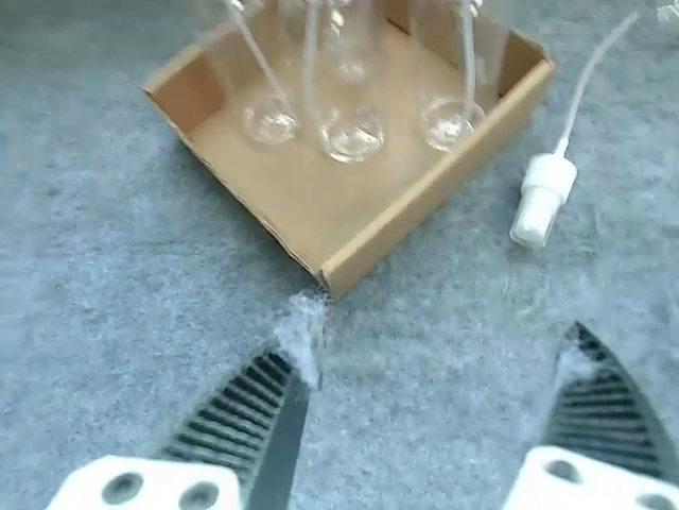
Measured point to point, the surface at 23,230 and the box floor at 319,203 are 18.6cm apart.
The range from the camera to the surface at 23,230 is 29.6cm.
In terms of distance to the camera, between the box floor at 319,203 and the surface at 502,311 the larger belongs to the box floor at 319,203.
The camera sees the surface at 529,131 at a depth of 26.7cm.
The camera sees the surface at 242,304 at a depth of 25.6cm.
